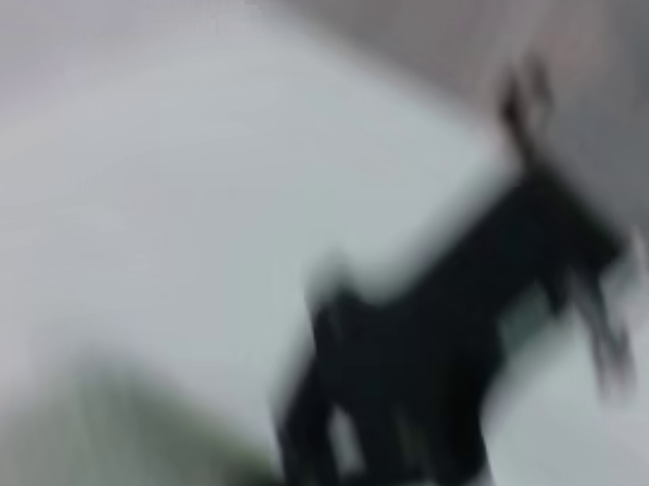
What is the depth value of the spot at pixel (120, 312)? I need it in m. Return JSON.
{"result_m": 0.483}

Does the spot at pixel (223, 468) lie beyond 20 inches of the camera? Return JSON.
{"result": false}

